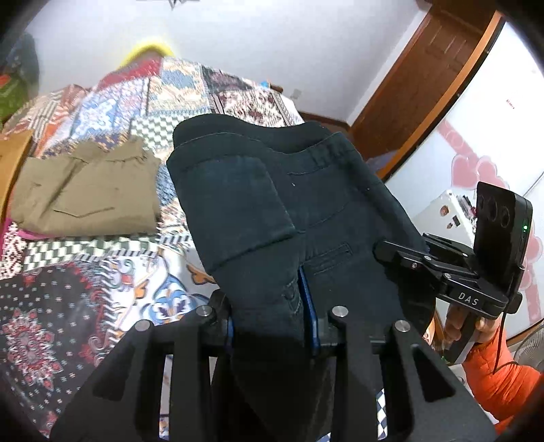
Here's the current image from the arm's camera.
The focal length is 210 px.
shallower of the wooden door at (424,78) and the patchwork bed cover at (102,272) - the patchwork bed cover
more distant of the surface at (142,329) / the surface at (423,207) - the surface at (423,207)
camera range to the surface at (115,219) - 22 centimeters
